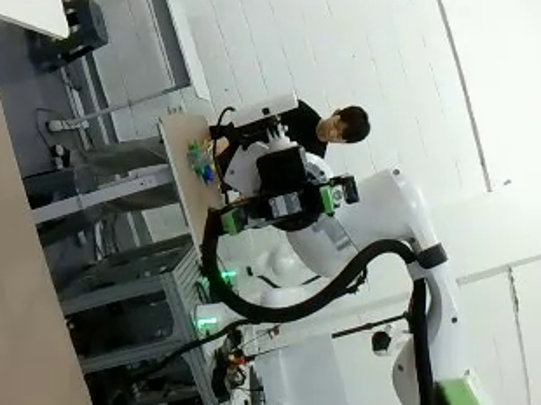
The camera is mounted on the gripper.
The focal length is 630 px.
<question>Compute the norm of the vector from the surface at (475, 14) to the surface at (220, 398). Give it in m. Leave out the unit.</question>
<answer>3.226</answer>
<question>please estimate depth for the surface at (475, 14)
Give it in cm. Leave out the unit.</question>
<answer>426.0</answer>
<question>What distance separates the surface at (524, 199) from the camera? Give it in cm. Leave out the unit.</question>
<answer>445.7</answer>
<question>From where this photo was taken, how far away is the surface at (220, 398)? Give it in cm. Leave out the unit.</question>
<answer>255.3</answer>
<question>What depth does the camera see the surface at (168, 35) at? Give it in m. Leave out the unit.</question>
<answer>3.271</answer>
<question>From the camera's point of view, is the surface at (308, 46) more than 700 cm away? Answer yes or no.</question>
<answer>no</answer>
